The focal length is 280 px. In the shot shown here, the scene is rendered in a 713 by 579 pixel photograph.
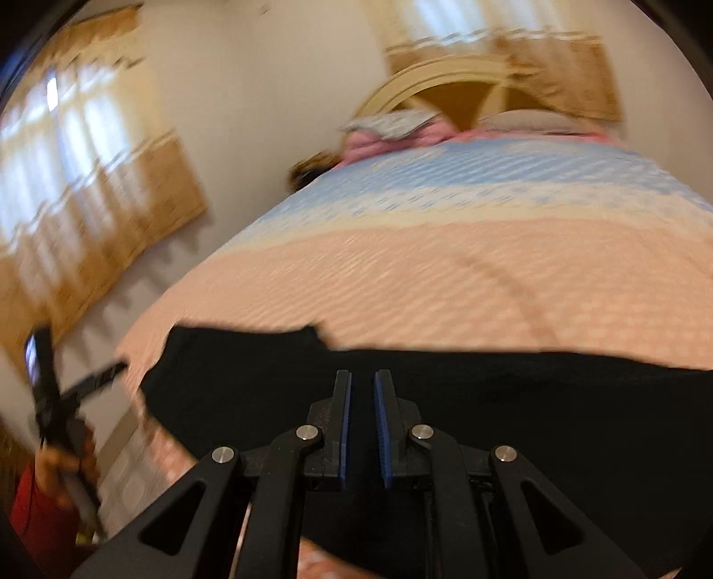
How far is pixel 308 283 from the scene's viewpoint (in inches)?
15.04

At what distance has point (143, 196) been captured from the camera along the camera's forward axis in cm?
104.3

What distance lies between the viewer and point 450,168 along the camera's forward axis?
0.679 metres

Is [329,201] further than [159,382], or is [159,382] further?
[329,201]

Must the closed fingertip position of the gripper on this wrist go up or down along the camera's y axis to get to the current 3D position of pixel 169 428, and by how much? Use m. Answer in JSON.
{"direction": "down", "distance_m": 0.096}

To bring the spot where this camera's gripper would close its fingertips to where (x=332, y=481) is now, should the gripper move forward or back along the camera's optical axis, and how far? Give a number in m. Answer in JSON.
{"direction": "back", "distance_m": 0.068}

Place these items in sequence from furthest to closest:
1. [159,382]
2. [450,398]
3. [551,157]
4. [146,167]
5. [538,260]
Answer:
[146,167]
[551,157]
[159,382]
[538,260]
[450,398]

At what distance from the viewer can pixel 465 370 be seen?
6.61 inches

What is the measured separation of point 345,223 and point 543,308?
16.85 inches

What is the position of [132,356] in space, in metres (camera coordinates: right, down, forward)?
(-0.462, 0.100, 0.410)

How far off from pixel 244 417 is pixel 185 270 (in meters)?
1.562

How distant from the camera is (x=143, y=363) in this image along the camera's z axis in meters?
0.365

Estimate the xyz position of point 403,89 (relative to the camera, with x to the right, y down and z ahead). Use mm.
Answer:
(282, -1400, 1334)

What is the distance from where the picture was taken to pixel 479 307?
0.209 metres

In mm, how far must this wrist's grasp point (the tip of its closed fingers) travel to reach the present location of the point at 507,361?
99

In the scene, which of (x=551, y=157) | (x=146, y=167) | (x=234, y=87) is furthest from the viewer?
(x=234, y=87)

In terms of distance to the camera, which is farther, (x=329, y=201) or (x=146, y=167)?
(x=146, y=167)

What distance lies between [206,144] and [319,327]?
1.812 meters

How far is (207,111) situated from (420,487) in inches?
84.30

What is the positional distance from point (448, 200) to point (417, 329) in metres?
0.354

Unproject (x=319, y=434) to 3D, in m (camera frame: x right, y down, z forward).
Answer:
(-0.012, 0.038, 0.074)

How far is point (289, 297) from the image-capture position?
368 millimetres

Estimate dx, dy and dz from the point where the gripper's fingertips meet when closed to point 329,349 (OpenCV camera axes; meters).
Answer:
(-0.027, 0.001, 0.111)

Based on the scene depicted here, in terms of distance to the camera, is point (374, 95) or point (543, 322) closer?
point (543, 322)

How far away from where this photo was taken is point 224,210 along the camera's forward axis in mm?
1594

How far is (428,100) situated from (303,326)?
174.2cm

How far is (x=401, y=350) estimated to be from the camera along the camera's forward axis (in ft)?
0.685
